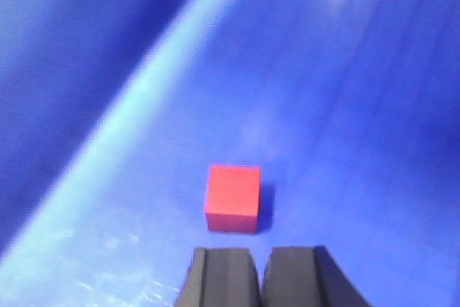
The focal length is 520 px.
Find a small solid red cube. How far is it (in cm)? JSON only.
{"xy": [234, 198], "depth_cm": 34.8}
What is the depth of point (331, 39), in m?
0.487
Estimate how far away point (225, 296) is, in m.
0.095
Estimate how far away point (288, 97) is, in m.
0.444
